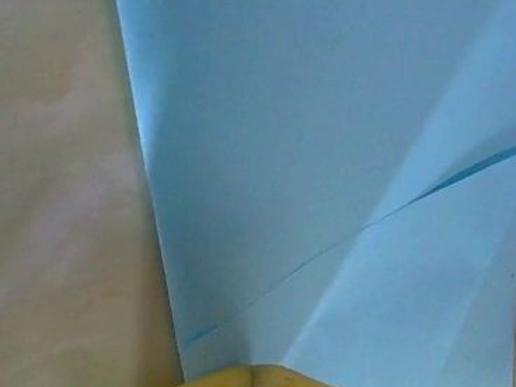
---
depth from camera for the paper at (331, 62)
90 millimeters
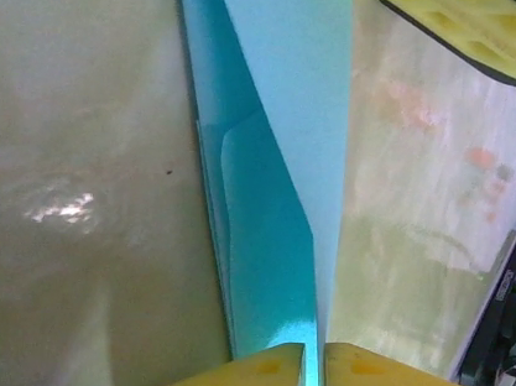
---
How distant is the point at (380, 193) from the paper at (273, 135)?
59 millimeters
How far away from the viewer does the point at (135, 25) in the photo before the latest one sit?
68 millimeters
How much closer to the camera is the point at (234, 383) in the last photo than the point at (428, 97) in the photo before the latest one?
33 millimeters
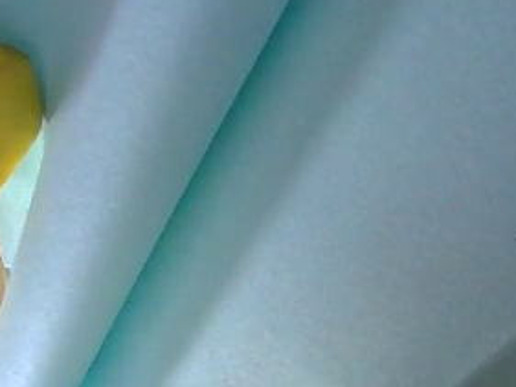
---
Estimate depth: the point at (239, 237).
94 millimeters
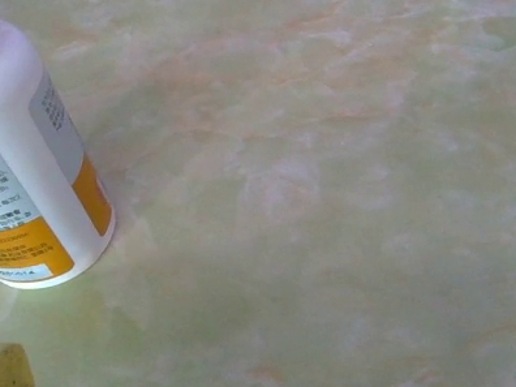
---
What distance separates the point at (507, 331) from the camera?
164 millimeters
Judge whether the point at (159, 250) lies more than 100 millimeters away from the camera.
yes
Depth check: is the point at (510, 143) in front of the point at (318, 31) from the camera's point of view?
yes
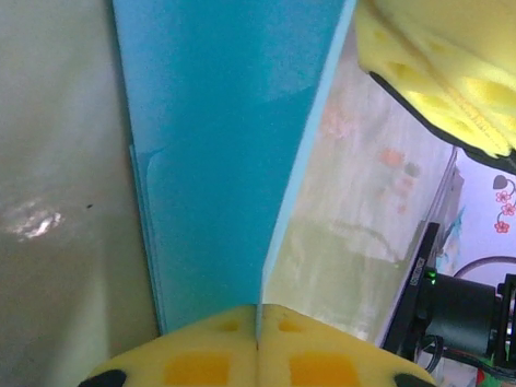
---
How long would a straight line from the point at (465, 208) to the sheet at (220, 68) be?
706 millimeters
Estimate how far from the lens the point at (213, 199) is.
69 millimeters
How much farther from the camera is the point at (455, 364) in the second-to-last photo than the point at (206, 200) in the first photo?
79 millimeters
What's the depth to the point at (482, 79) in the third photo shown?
70 millimeters
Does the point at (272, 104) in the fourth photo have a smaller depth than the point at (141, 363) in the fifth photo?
no
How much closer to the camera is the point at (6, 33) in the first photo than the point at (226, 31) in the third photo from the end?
25 millimeters
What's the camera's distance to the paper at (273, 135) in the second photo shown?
82 millimeters
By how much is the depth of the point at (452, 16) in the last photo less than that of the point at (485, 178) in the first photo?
63 millimeters
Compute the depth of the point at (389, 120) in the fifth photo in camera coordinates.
223 millimeters
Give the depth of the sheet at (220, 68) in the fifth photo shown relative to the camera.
58 millimeters
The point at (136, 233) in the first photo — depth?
75 millimeters
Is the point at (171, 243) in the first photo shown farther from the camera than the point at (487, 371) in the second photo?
no
